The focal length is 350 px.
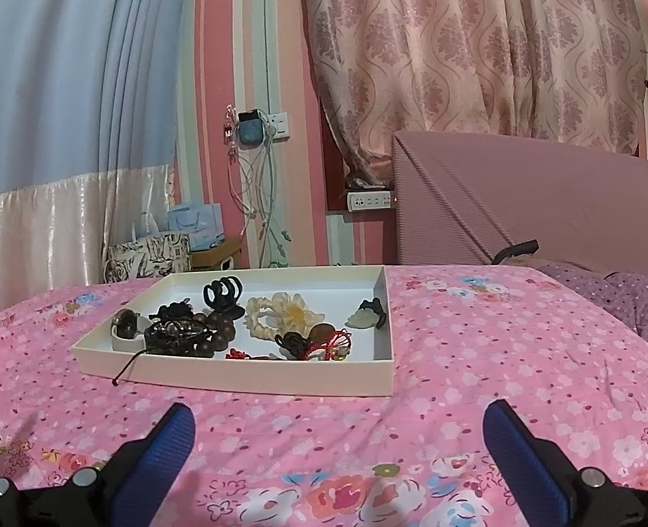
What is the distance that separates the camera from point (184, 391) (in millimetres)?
281

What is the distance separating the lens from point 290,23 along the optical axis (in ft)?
3.378

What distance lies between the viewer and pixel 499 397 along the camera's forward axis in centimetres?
23.5

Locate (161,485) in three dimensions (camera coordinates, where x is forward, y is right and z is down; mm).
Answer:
(71, -43, 56)

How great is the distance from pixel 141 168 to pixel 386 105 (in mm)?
848

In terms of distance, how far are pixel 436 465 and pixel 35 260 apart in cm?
85.5

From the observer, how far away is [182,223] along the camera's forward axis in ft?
3.814

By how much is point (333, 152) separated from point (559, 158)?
0.808m

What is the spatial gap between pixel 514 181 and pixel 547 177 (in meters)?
0.144

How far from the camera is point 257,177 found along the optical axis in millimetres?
1195

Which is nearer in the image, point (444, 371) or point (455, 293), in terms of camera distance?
point (444, 371)

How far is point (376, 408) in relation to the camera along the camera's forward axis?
246 mm

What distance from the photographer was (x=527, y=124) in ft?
3.477

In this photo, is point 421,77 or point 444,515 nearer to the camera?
point 444,515

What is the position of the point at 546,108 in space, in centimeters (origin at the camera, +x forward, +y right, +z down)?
(100.8, 79.3, -58.7)

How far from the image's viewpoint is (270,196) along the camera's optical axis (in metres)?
1.207

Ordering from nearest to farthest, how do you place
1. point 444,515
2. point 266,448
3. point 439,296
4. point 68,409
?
point 444,515 → point 266,448 → point 68,409 → point 439,296

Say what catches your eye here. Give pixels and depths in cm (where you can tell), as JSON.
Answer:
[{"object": "dark cord", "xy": [123, 370]}, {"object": "pale strap", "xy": [127, 328], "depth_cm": 35.6}, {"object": "pink headboard", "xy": [565, 199], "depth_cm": 101.7}, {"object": "bedspread", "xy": [508, 371], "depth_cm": 26.3}, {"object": "cream scrunchie", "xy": [282, 313], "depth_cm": 37.5}, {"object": "shallow white tray", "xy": [244, 374], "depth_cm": 27.2}]
